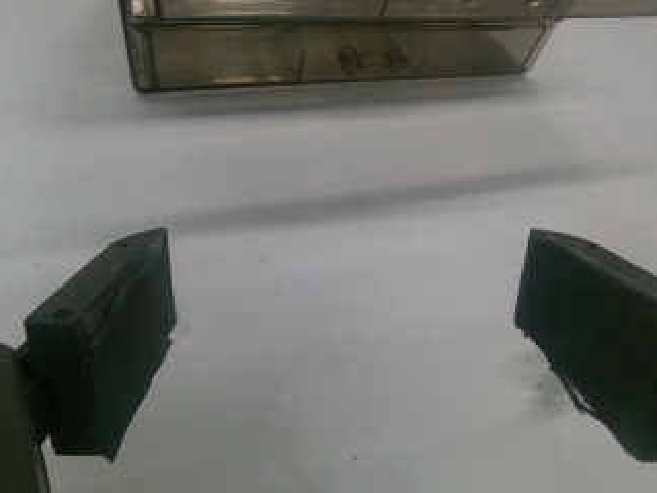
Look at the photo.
[request] At what distance from the camera does the spot at (58, 395) appear? In m, please. Just the number.
[reply] 0.064
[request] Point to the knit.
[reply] not in frame
[request] Kindly provide the distance between the smoky box at (337, 52) and the spot at (327, 31). In m, please. Just the number.
[reply] 0.013
[request] Work out how far the spot at (87, 438) is from the spot at (586, 138). In m, please. Just the number.
[reply] 0.279
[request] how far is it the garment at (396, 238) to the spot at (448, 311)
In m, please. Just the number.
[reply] not found
